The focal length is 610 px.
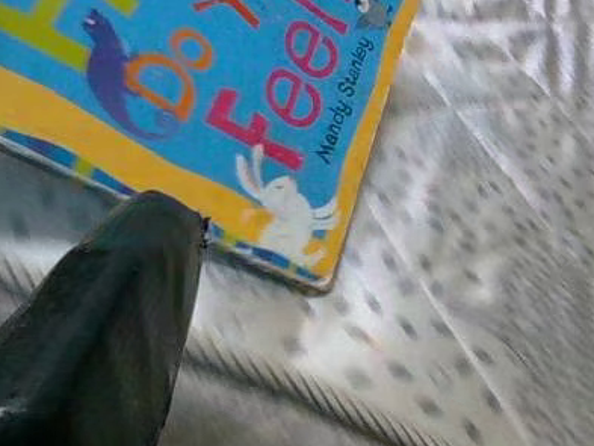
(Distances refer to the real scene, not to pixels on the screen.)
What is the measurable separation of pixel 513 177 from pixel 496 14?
20.0 centimetres

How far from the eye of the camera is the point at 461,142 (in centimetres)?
33.7

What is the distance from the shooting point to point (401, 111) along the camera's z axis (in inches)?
13.31

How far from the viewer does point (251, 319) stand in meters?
0.226

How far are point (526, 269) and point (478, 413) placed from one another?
8.7 cm

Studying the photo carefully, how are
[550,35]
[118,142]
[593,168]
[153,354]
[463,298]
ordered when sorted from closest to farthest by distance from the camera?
[153,354]
[118,142]
[463,298]
[593,168]
[550,35]

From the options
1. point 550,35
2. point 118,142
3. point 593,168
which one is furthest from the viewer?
point 550,35

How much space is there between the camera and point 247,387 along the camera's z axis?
0.211 metres

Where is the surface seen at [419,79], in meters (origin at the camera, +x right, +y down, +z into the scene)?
(0.075, -0.087, 0.366)

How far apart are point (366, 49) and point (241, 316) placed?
13.0 centimetres

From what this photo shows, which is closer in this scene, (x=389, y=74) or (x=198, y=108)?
(x=198, y=108)

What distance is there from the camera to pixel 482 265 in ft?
0.914

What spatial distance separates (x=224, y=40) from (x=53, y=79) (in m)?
0.064

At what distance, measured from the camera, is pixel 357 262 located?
258 mm

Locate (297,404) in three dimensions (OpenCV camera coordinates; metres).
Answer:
(0.000, 0.061, 0.212)

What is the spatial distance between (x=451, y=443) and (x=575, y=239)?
150 millimetres

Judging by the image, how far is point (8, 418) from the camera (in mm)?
57

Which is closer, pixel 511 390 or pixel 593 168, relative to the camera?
pixel 511 390

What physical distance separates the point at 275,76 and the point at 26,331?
192mm

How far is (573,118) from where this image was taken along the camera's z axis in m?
0.398

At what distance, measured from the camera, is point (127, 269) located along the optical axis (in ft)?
0.240

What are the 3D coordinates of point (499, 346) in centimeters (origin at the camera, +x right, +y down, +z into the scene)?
(8.5, 5.2, 25.2)
